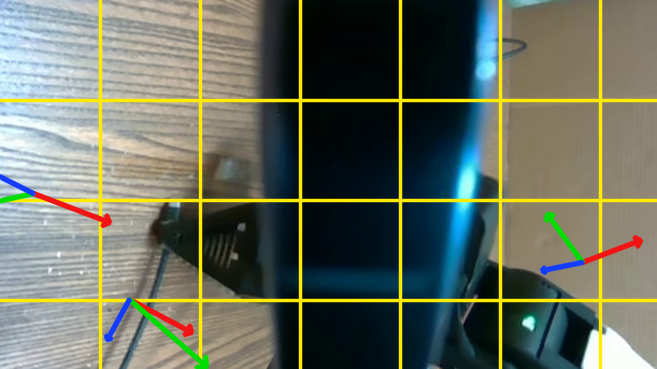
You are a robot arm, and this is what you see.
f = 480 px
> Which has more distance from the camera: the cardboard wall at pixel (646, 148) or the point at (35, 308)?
The cardboard wall at pixel (646, 148).
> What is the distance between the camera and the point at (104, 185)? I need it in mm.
325 mm.
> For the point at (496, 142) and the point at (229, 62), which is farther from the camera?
The point at (496, 142).
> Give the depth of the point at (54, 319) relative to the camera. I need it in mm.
300 mm.
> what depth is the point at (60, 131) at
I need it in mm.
302 mm.
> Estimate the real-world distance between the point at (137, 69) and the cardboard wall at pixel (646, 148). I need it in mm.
906 mm.
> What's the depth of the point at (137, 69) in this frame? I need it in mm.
343 mm.
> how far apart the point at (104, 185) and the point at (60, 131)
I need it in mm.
45 mm.
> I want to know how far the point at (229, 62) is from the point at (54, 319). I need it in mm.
240 mm.
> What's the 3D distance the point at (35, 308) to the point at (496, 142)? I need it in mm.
860 mm.
